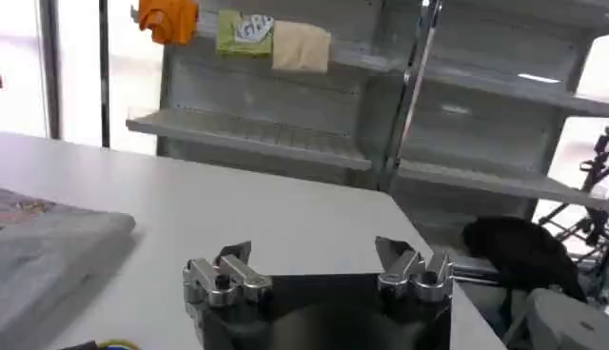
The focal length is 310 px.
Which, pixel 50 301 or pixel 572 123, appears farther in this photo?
pixel 572 123

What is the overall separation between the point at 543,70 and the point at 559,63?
0.261 ft

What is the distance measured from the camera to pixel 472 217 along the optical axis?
66.06 inches

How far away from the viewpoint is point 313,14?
1384 mm

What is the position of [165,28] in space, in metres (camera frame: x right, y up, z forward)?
(-0.454, 0.483, 0.984)

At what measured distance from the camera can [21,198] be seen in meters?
0.363

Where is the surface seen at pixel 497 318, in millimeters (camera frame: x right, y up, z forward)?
(790, -576, 1271)

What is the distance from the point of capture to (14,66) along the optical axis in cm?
162.8

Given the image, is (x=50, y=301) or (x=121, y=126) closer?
(x=50, y=301)

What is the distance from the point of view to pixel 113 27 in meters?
1.549

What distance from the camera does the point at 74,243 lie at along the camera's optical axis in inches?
12.06

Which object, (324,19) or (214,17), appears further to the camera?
(324,19)

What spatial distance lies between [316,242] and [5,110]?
2.169m

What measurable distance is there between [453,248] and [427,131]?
57.9 cm

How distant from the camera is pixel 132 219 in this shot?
1.201 ft

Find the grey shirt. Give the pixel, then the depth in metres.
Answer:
(51, 252), 0.288 metres

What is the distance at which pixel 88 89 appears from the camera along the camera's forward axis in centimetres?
165.6

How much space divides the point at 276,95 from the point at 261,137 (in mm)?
340
